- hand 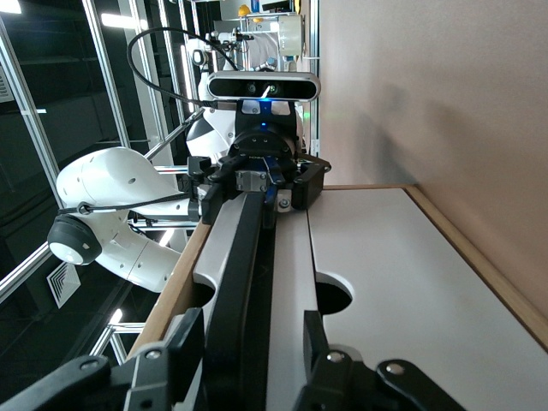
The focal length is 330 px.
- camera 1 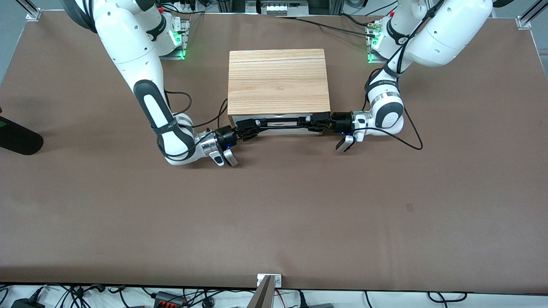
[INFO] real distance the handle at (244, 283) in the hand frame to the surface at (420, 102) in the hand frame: 265 millimeters
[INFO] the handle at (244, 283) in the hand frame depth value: 157 millimeters
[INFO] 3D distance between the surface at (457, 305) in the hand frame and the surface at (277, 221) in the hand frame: 139 millimeters
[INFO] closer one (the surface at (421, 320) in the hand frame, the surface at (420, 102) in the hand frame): the surface at (421, 320) in the hand frame
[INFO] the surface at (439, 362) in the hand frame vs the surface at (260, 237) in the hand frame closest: the surface at (439, 362) in the hand frame
